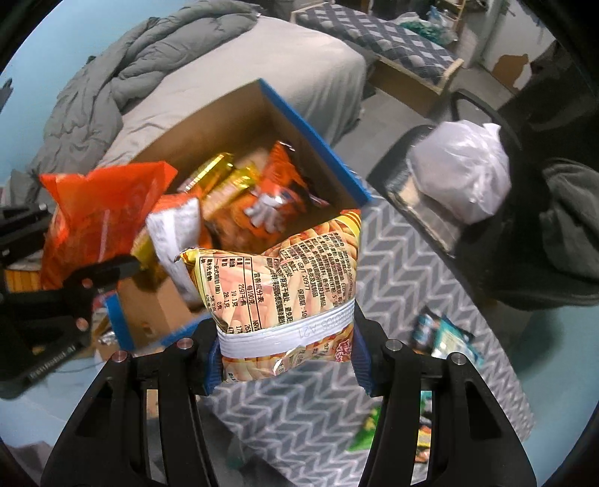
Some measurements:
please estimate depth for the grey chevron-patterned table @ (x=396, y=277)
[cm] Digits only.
27.2

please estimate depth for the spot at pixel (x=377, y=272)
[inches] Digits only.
10.9

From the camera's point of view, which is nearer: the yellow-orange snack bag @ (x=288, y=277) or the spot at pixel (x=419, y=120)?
yellow-orange snack bag @ (x=288, y=277)

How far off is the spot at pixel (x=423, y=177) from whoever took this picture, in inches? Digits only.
17.2

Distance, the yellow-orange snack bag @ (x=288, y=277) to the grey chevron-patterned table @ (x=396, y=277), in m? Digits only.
0.236

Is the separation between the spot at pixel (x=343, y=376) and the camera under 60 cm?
yes

